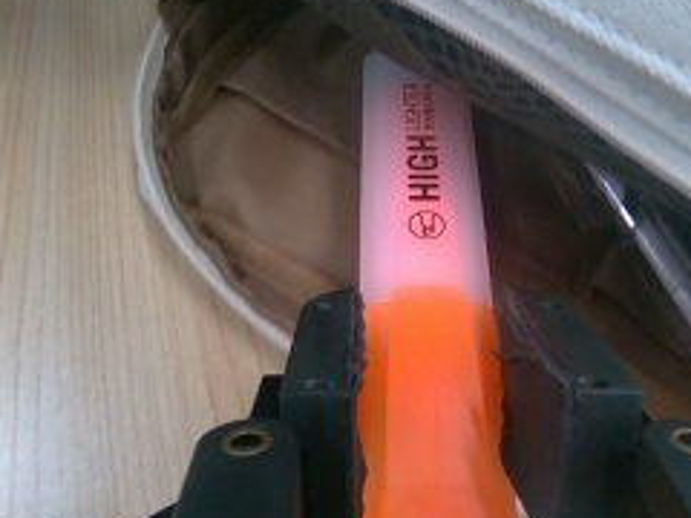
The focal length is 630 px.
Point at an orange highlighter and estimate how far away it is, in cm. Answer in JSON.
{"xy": [439, 490], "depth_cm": 7.4}
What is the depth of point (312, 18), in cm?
17.3
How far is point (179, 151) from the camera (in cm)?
15.8
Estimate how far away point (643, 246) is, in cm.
14.2
